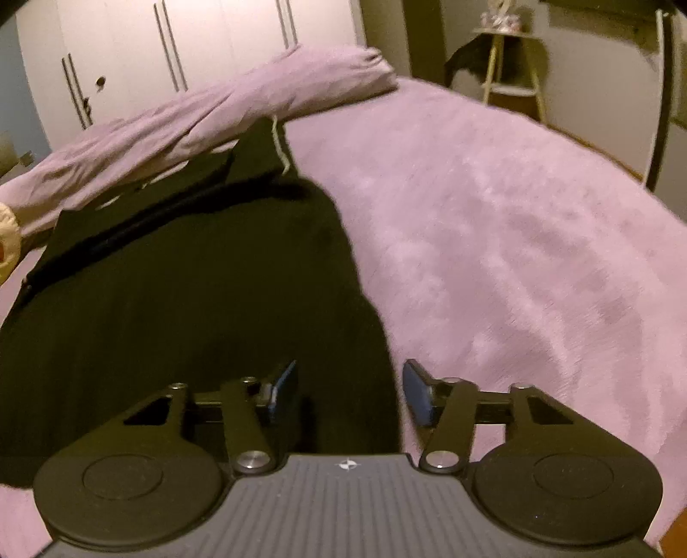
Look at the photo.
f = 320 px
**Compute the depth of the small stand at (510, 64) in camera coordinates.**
62 inches

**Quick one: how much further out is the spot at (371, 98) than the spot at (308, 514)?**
25 inches

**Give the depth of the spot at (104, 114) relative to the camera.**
58 inches

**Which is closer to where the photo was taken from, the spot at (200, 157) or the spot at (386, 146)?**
the spot at (386, 146)

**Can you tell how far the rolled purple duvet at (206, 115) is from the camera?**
24 inches

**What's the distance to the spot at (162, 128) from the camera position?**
24 inches

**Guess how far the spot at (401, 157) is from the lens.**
15 inches

